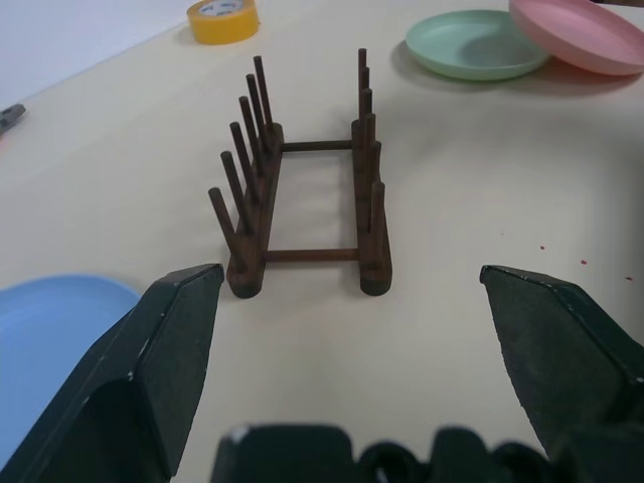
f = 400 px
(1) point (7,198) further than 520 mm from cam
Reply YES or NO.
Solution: NO
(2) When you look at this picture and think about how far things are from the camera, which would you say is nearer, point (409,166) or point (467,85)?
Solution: point (409,166)
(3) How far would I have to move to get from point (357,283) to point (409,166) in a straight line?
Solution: 138 mm
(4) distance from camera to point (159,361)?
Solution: 65 mm
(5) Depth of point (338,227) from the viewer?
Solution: 329 mm
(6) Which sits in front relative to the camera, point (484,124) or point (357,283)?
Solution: point (357,283)
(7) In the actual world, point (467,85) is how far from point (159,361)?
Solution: 477 mm
